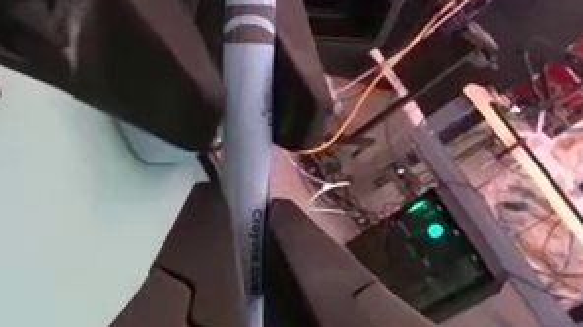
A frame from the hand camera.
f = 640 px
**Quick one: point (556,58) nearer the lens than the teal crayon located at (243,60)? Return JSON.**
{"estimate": false}

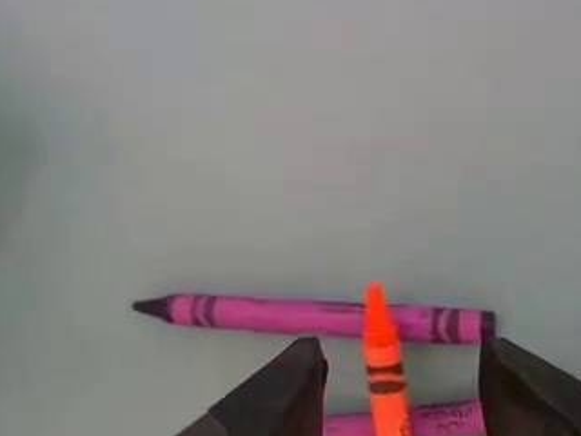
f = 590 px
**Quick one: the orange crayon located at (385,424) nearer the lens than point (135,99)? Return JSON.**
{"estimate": true}

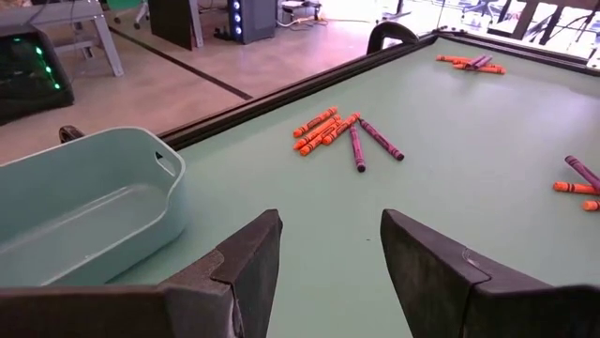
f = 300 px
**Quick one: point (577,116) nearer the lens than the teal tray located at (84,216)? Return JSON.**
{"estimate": false}

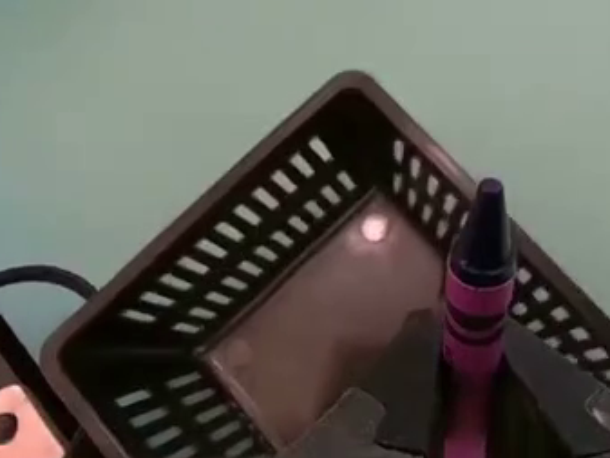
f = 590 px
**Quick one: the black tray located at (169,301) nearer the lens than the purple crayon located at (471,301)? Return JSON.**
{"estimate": false}

